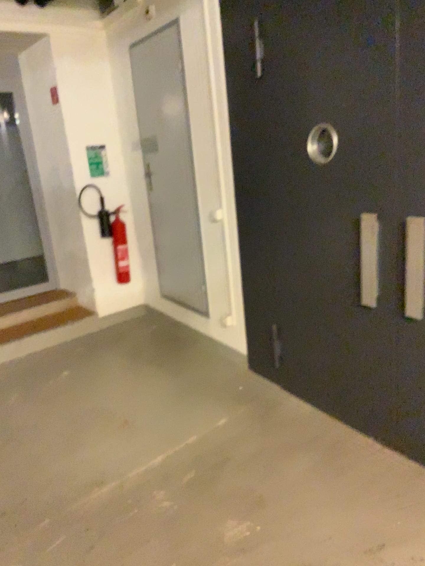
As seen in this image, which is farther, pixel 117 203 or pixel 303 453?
pixel 117 203

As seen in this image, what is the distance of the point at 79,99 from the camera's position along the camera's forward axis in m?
4.17

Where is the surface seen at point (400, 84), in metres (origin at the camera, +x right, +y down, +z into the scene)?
(0.78, -0.80, 1.97)

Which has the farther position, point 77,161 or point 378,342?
point 77,161

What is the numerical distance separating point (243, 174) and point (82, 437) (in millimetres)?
1878

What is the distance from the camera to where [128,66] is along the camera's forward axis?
4043 mm

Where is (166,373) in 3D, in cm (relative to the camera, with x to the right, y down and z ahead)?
(-34, 72, 356)

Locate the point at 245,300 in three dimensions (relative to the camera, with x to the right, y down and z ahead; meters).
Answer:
(0.24, 0.17, 3.31)

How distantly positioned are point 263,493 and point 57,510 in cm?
97

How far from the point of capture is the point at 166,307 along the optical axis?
4.36 metres

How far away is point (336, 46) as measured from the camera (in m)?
2.19

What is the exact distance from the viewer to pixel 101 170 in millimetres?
4387

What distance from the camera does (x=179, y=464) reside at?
98.7 inches

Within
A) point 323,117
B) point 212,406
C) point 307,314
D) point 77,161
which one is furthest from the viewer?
point 77,161

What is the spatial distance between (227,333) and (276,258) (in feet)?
3.20

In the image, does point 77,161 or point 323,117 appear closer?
point 323,117

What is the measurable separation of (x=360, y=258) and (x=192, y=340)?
6.57 feet

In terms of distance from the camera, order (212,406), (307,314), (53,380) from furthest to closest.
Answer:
(53,380) > (212,406) > (307,314)

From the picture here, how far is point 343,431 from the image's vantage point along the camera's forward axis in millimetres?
2650

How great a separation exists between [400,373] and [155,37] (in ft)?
9.43

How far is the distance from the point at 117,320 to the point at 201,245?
4.68 ft

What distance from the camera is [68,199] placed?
4.54m

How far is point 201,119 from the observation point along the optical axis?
3264mm
